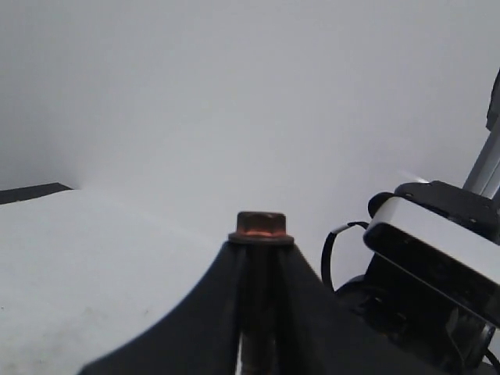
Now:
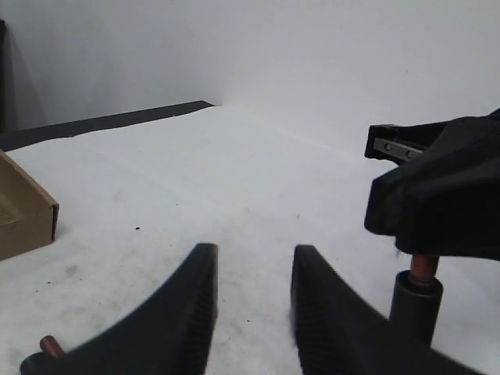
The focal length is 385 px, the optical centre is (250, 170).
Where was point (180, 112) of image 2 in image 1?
[28, 196]
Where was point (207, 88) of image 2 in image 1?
[64, 171]
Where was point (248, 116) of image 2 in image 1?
[109, 201]
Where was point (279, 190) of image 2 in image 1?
[130, 282]
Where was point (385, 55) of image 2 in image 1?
[237, 151]
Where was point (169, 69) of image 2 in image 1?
[21, 149]
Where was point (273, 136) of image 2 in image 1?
[132, 222]
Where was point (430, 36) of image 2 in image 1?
[271, 137]
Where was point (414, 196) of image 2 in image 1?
moved
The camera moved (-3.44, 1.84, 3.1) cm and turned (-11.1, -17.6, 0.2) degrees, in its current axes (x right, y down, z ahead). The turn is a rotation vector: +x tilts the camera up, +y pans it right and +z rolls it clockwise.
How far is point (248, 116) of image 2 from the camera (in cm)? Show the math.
Same point in image 1: (109, 201)
Lens distortion: small
Without the rotation = (109, 201) rotated by (11.1, 17.6, -0.2) degrees = (233, 126)
Disparity in x = 233 - 248 = -15 px
Pixels from centre = 233 - 250 = -17 px
Depth = (focal length · move right - pixels from centre · move ahead) / disparity = (385 · (-3.44) - (-17) · 3.1) / (-15) = (-1324.4 - (-52.7)) / (-15) = -1271.7 / (-15) = 84.8 cm
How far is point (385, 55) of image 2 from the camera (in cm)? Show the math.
Same point in image 1: (237, 151)
Lens distortion: small
Without the rotation = (237, 151) rotated by (11.1, 17.6, -0.2) degrees = (360, 72)
Disparity in x = 360 - 385 = -25 px
Pixels from centre = 360 - 250 = 110 px
Depth = (focal length · move right - pixels from centre · move ahead) / disparity = (385 · (-3.44) - 110 · 3.1) / (-25) = (-1324.4 - 341) / (-25) = -1665.4 / (-25) = 66.6 cm
